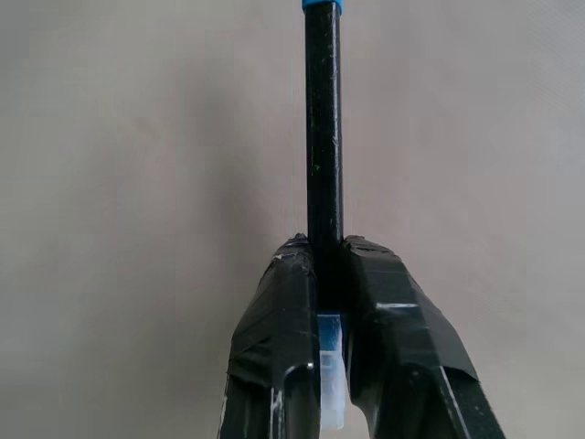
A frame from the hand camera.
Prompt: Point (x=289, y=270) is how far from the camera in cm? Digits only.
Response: 7.3

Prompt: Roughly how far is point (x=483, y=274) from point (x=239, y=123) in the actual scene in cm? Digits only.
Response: 9.5

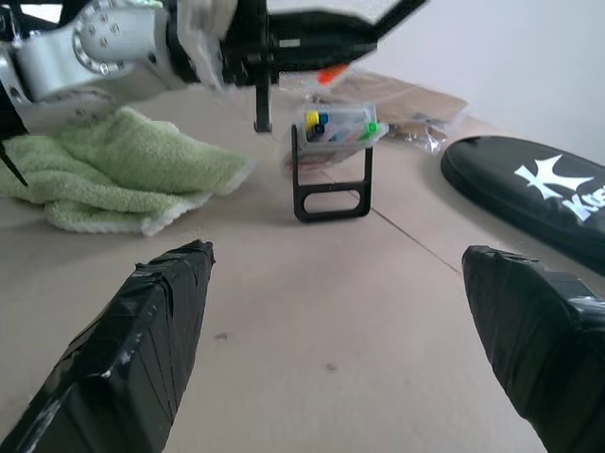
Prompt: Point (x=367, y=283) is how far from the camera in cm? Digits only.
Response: 28.7

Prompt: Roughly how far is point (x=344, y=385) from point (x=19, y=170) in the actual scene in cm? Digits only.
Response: 31.9

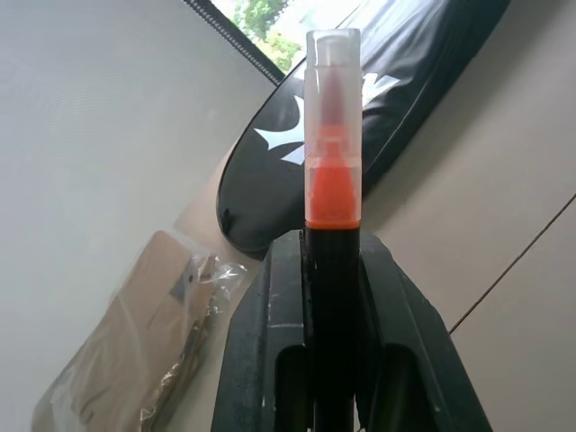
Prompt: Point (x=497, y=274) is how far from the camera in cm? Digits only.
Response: 16.9

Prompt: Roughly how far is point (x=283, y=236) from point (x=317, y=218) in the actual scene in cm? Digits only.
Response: 1.9

